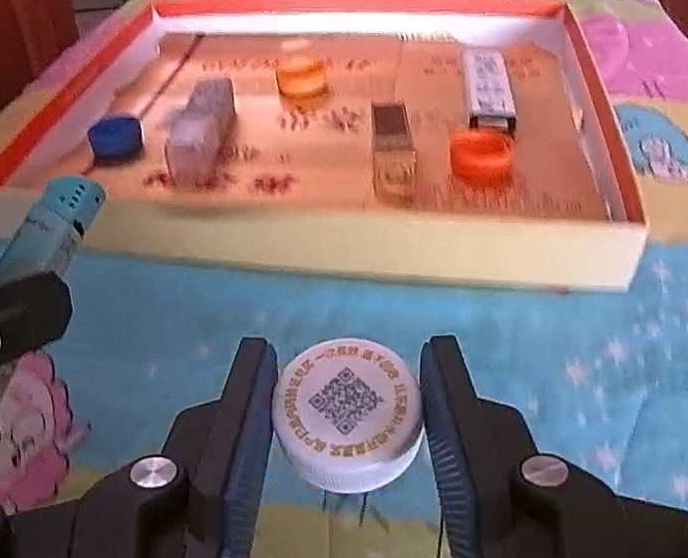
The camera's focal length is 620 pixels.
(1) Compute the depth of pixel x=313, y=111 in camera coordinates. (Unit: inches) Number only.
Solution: 13.0
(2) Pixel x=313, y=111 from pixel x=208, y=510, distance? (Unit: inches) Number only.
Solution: 11.1
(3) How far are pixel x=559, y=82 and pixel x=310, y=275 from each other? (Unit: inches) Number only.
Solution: 8.0
